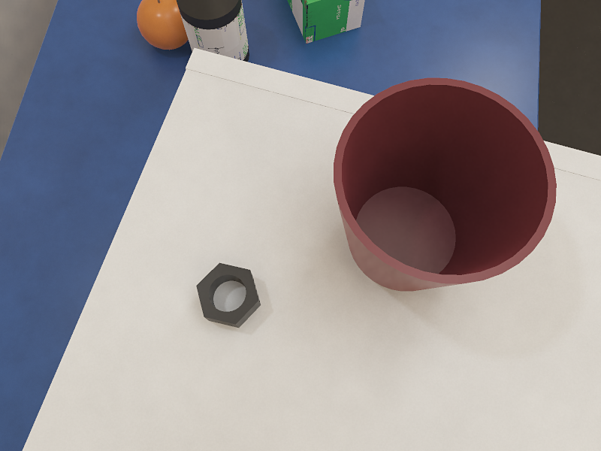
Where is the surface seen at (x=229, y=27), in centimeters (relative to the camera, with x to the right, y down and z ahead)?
(-7.2, -20.0, 53.3)

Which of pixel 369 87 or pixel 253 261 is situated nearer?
pixel 253 261

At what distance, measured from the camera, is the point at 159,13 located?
0.567 m

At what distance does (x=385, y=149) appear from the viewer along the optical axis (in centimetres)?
23.1

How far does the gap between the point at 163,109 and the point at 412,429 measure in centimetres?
47.0

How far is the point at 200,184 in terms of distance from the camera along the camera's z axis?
0.888 feet

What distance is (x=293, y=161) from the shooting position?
0.275 m

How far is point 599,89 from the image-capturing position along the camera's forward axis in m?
1.418

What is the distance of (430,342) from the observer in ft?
0.810

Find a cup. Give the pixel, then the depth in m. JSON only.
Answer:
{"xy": [442, 185], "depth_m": 0.254}

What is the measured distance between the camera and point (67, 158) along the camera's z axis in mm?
577

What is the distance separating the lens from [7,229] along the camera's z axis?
1.811ft

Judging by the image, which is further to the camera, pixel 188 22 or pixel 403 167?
pixel 188 22

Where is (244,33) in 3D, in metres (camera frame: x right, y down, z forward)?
(-0.060, -0.207, 0.570)

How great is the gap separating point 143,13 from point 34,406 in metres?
0.415

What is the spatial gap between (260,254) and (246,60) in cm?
40.4

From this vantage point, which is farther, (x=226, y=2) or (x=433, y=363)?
(x=226, y=2)

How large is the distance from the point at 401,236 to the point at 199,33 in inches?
14.65
